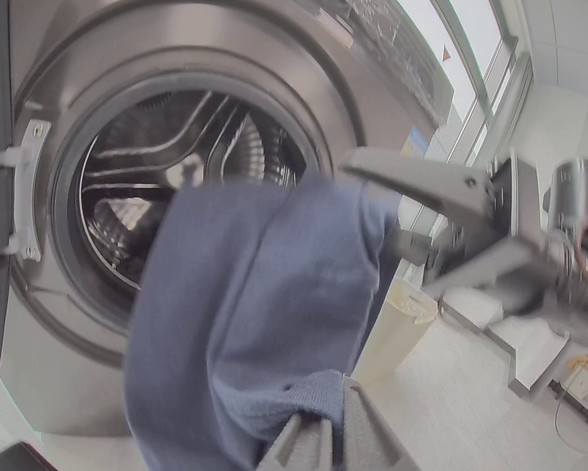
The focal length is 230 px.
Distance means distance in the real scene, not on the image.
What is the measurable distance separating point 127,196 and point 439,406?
1262 mm

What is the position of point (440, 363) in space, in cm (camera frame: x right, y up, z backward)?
(83.5, -73.6, -103.8)

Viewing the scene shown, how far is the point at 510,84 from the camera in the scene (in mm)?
1534

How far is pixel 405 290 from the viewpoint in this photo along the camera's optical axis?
928 millimetres

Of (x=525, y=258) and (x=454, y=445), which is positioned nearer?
(x=525, y=258)

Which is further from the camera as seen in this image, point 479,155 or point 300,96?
point 479,155

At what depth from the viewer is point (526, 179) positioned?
7.0 cm

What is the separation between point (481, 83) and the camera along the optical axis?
1484 mm

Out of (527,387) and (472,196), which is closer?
(472,196)

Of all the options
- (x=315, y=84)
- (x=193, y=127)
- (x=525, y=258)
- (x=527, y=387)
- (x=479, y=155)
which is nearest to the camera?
(x=525, y=258)

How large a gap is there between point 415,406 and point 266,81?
3.454 ft

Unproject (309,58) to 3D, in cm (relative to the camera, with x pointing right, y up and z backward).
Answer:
(1.0, 18.9, -21.6)

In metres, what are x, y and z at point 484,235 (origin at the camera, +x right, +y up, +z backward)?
(0.084, 0.002, -0.082)

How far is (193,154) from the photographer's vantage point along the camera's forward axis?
1.493 ft

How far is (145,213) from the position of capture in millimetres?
470

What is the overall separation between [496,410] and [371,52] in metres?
1.581

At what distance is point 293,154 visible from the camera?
280 millimetres

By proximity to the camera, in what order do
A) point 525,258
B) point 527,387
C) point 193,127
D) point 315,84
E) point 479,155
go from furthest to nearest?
point 479,155, point 527,387, point 193,127, point 315,84, point 525,258

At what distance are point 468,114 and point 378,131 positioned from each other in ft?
7.376

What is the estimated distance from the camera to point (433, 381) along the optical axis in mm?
847

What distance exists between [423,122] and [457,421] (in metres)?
1.102

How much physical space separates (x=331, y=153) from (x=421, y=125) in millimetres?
172

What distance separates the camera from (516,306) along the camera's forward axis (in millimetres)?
92
